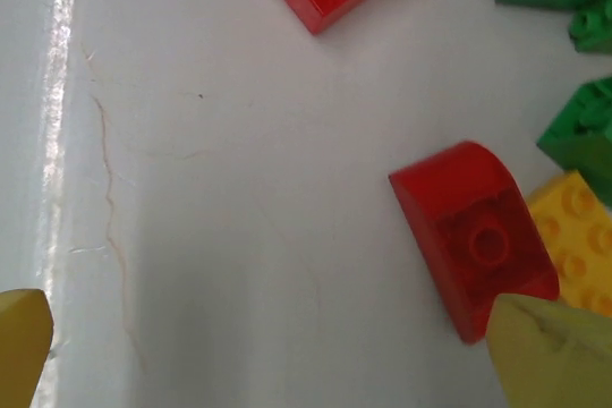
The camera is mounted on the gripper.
Prompt: Is the red lego at (460, 198) inside a full-height crop that spans from the image's left edge to the gripper?
Response: no

Prompt: From which side should air be blown at the red lego at (460, 198) to move it away from the photo's middle, left or right?
Response: left

